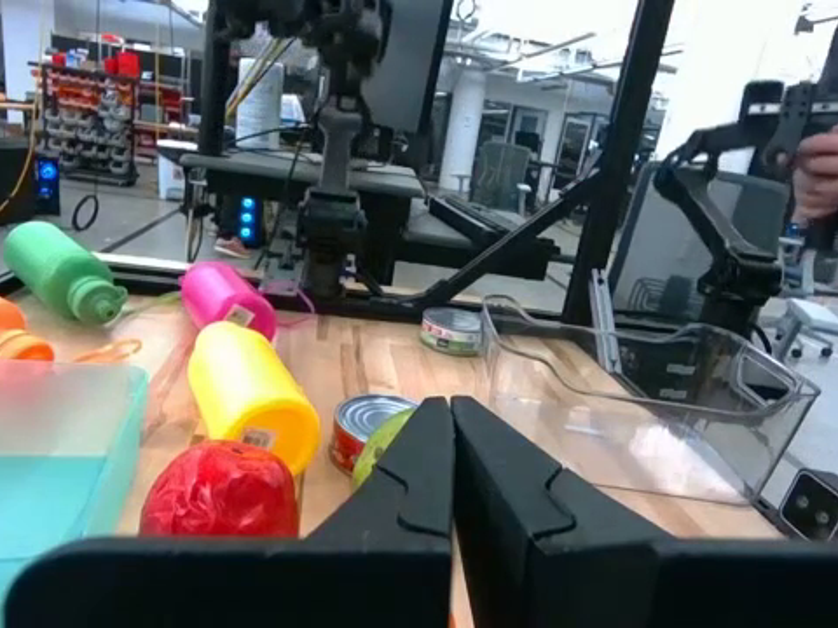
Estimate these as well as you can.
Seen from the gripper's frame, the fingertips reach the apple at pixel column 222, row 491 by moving 9.7 centimeters left, 11.8 centimeters down and 13.5 centimeters forward.
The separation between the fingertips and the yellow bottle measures 27.1 centimeters.
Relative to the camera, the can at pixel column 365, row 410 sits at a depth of 44.8 centimeters.
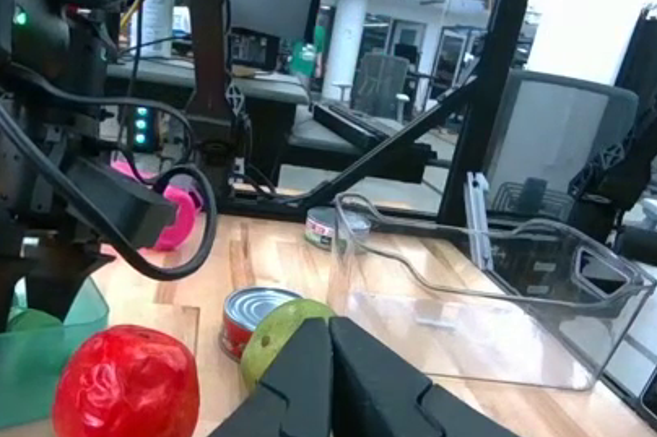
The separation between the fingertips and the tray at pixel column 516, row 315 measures 35.6 centimeters.
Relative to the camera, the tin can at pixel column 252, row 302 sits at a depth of 44.2 centimeters.
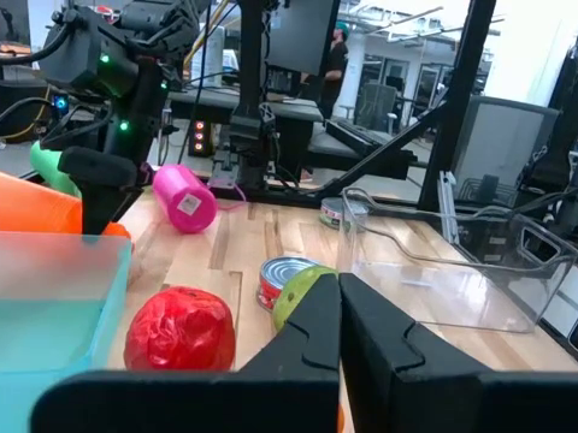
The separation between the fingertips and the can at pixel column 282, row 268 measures 33.7 centimeters.
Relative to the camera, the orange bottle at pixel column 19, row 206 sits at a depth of 37.9 centimeters.
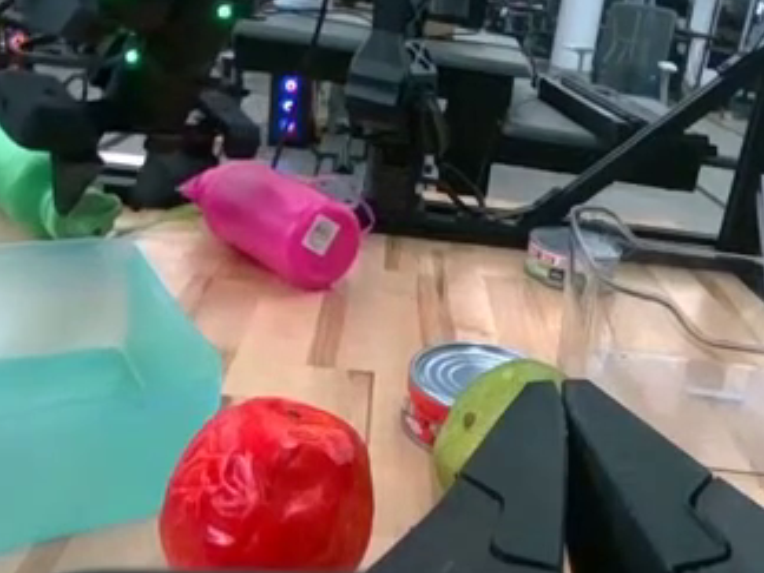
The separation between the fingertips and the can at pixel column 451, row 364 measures 33.8 centimeters.
